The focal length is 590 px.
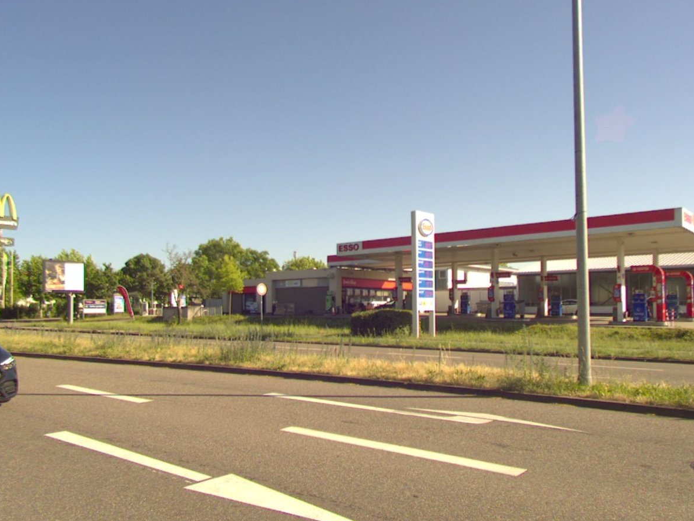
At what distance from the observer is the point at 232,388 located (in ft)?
33.8

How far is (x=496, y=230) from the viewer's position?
3683 cm

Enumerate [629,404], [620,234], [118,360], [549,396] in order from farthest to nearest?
[620,234], [118,360], [549,396], [629,404]

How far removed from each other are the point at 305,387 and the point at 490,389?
3.24 meters

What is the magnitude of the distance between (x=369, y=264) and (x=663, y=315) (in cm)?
2382

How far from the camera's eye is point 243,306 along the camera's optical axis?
74.1 metres

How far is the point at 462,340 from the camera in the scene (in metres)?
28.2

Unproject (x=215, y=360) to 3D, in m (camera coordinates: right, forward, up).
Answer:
(-2.96, 13.07, -2.21)

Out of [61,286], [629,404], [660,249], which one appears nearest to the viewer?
[629,404]

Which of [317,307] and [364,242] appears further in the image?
[317,307]

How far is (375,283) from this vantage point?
58549mm

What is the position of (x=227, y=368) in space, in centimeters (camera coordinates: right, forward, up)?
(-256, 1240, -226)

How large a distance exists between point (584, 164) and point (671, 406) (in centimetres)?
356

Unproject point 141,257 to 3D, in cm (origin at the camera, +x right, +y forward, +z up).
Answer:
(-2545, 7183, 32)

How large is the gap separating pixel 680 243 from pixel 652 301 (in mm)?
4854

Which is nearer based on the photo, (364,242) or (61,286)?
(364,242)

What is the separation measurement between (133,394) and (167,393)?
0.54 meters

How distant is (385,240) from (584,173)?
109 feet

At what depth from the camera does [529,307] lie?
59208 millimetres

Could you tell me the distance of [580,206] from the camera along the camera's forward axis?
8.94 metres

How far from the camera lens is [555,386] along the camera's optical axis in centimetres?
890

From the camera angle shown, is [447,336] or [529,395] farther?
[447,336]

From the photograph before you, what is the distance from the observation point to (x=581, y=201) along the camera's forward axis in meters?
8.99
